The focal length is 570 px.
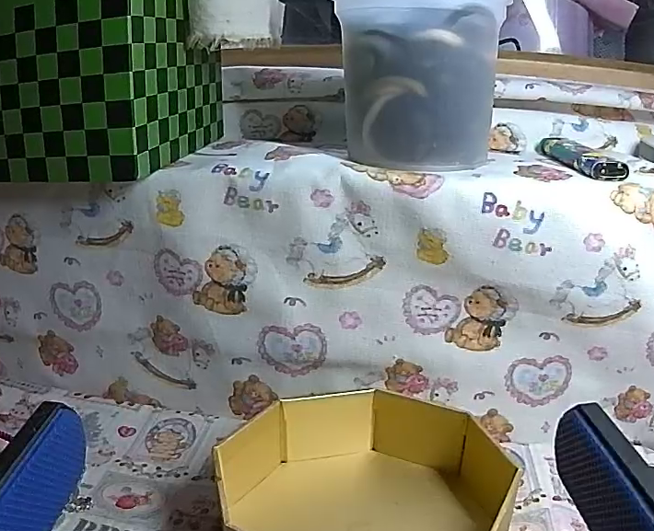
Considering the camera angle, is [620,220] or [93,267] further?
[93,267]

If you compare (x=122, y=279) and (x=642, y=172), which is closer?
(x=642, y=172)

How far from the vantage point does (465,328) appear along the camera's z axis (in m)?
0.278

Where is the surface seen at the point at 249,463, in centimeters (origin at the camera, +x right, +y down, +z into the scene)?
(-3.5, 9.1, 24.6)

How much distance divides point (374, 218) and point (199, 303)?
10.2 centimetres

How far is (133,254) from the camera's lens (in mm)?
291

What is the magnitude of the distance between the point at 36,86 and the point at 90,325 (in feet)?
0.462

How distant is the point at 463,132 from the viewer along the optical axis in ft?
0.878

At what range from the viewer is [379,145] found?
276mm

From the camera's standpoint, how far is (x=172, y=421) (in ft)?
1.000

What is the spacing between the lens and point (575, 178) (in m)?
0.257

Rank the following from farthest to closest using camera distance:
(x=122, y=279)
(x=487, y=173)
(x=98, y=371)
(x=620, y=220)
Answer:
1. (x=98, y=371)
2. (x=122, y=279)
3. (x=487, y=173)
4. (x=620, y=220)

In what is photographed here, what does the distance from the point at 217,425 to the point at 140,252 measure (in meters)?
0.104

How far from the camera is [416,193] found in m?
0.256

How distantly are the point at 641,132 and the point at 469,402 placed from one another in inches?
8.35

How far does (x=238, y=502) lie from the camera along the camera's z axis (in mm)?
242

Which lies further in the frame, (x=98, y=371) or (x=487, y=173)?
(x=98, y=371)

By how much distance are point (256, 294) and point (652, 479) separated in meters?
0.229

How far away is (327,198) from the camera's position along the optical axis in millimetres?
266

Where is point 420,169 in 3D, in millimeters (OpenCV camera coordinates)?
(46, -47, 272)

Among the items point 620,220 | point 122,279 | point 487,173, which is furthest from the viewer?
point 122,279

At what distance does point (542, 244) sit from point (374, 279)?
8.3 centimetres

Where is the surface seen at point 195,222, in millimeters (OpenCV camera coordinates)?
(-66, -21, 278)
